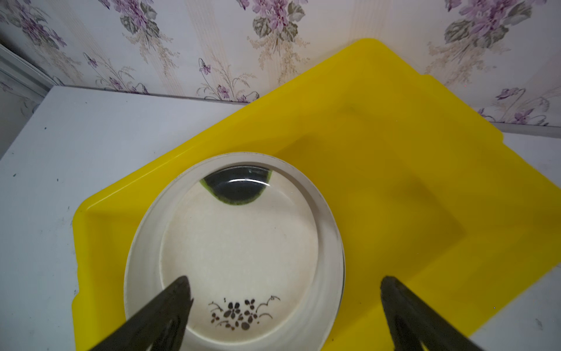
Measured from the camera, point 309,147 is 289 mm away.
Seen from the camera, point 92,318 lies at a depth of 154 mm.
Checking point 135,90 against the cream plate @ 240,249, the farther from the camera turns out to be point 135,90.
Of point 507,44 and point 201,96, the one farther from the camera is point 201,96.
